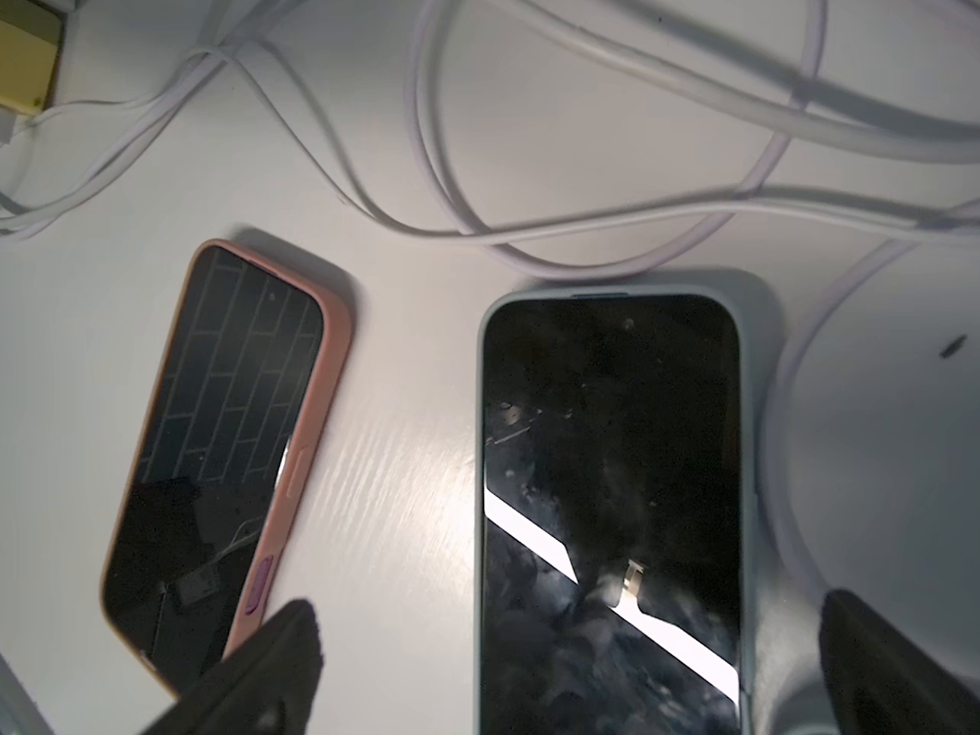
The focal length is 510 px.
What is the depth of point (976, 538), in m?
0.115
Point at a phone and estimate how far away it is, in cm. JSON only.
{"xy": [612, 405], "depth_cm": 13.8}
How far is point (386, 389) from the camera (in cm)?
17.1
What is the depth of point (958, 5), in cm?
12.1
